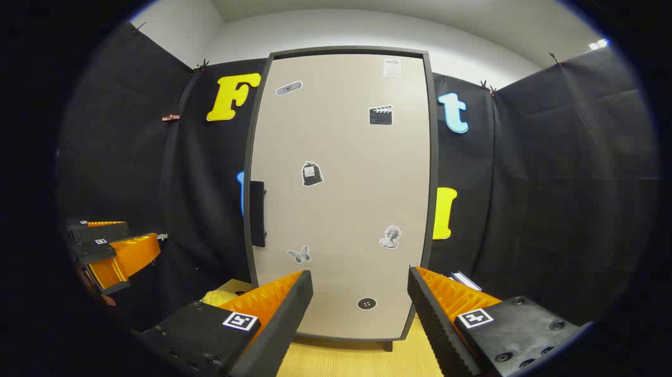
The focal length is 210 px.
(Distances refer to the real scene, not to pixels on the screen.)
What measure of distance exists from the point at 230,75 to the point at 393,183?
1092 mm

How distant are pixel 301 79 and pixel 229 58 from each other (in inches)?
36.59

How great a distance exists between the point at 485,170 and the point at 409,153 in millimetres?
814

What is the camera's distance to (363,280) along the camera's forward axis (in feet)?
1.254

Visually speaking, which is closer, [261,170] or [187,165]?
[261,170]

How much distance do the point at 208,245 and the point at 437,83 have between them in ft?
5.026

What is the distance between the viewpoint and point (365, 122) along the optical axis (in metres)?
0.372

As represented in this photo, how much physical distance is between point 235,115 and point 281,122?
67.0cm

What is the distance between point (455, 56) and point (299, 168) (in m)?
1.355

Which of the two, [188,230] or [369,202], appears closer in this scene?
[369,202]

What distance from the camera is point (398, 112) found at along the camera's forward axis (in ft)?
1.184

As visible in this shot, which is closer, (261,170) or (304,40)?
(261,170)

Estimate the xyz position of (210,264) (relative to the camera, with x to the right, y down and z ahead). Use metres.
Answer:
(-0.683, 0.463, 0.866)

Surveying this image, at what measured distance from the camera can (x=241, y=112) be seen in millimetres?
881

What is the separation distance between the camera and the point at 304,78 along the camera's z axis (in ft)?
1.259

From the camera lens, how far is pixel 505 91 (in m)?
0.770

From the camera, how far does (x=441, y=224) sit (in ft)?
2.796

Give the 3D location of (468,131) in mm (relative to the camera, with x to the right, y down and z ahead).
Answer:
(684, -334, 857)

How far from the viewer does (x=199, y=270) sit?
848 millimetres

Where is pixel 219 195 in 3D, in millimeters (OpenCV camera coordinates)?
(-576, 46, 880)

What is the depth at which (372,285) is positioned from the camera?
1.249 feet
